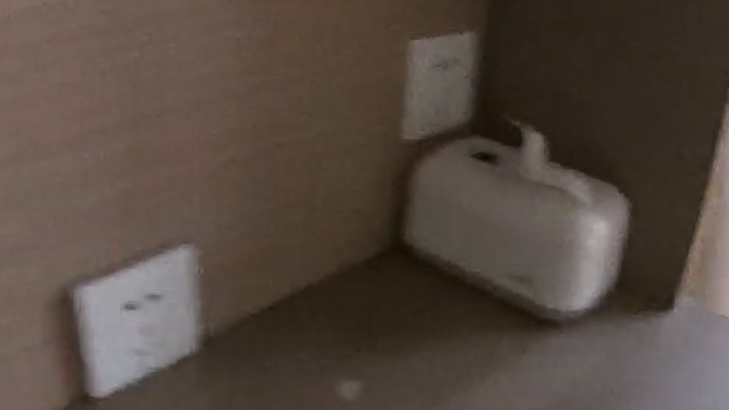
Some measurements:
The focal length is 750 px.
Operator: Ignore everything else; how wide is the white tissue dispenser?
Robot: 114 mm
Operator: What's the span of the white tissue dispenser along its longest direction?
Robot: 183 mm
